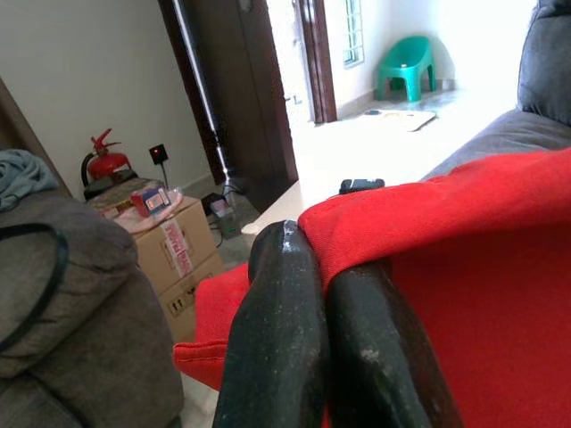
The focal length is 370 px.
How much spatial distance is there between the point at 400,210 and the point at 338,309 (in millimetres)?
26

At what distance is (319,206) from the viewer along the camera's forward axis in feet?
0.276

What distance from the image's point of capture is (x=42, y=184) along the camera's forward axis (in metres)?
0.885

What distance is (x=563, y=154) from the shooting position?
7.5 centimetres

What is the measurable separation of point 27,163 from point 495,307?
1046 mm

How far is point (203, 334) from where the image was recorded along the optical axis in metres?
0.100

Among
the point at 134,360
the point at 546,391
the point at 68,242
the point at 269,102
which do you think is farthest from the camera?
the point at 269,102

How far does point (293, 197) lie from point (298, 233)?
98.6 cm

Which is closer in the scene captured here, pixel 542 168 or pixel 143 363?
pixel 542 168

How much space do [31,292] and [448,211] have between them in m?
0.654

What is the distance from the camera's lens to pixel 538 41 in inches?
28.43

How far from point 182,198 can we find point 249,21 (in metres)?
0.526

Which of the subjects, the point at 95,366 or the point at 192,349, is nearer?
the point at 192,349

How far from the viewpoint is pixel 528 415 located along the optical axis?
9.3 cm

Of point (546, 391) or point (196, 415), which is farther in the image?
point (196, 415)

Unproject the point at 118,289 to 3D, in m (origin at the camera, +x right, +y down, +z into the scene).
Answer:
(-0.301, 0.138, 0.645)

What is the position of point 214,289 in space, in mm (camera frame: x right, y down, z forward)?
(-21, 23, 106)

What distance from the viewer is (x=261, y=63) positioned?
102.6cm

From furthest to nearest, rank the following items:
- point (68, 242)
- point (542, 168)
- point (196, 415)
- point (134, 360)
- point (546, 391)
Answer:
point (196, 415)
point (134, 360)
point (68, 242)
point (546, 391)
point (542, 168)

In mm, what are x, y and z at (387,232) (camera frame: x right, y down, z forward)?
(20, 4, 70)

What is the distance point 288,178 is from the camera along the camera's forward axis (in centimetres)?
116.0

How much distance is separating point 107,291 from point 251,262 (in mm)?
622

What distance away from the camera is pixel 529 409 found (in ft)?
0.308
